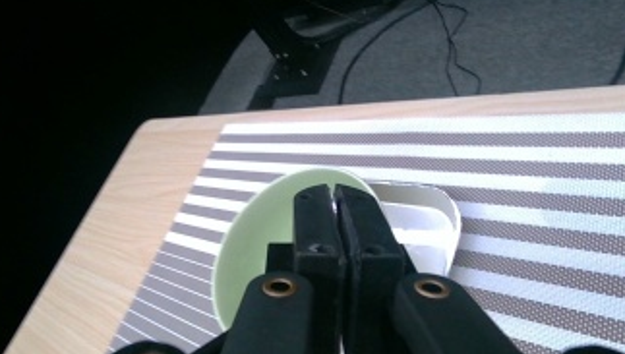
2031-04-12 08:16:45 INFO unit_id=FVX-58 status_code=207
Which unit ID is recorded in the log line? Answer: FVX-58
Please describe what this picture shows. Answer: A black robotic gripper is positioned above a round, pale green dish and a white container, which rest on a striped mat on a light wooden table.
Give me the range from the camera to pixel (333, 37). (Unit: millimetres) Answer: 1669 mm.
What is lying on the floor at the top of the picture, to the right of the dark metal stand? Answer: Black cables
From the camera, how far is the point at (252, 240) (millimetres)? Answer: 292 mm.
Is pixel (523, 198) located more distant from the camera compared to pixel (273, 289)? Answer: Yes.
